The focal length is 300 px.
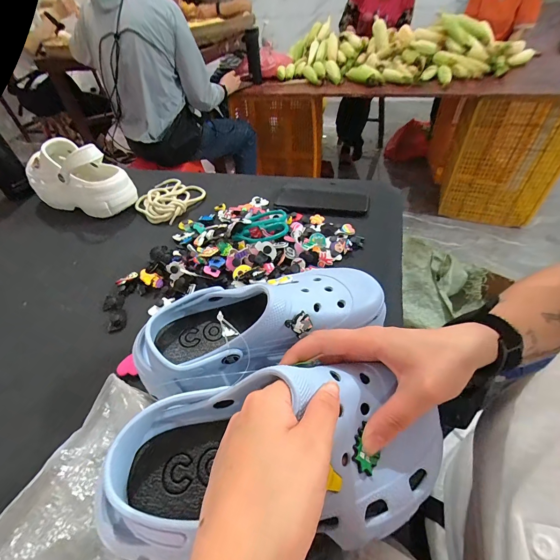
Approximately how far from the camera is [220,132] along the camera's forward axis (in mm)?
1462

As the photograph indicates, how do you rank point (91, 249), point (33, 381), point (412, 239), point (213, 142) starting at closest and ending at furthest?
point (33, 381) → point (91, 249) → point (412, 239) → point (213, 142)

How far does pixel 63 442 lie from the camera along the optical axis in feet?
0.915

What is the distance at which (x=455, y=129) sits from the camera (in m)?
2.138

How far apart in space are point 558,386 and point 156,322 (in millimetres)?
323

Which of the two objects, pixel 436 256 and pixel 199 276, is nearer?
pixel 199 276

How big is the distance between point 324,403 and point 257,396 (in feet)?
0.134

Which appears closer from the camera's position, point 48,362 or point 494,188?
point 48,362

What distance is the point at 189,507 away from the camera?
0.637 ft

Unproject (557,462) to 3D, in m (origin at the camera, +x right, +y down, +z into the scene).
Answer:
(0.181, 0.119, 0.192)

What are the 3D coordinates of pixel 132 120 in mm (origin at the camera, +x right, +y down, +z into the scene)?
(-602, -650, 1202)

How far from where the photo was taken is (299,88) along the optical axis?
1509 millimetres

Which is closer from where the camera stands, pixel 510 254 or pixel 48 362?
pixel 48 362

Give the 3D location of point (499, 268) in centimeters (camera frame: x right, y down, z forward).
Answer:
(111.9, -5.9, 150.5)

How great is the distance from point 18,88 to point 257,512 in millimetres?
2825

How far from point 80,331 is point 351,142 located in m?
2.575

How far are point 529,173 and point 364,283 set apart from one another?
69.10 inches

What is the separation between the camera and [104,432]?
285mm

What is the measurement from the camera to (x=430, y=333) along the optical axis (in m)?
0.225

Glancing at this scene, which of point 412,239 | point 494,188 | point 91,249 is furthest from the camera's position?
point 494,188

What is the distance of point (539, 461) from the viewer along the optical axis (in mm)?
201

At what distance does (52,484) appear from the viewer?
25.0 centimetres

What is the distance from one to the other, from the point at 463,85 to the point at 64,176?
1.735 m
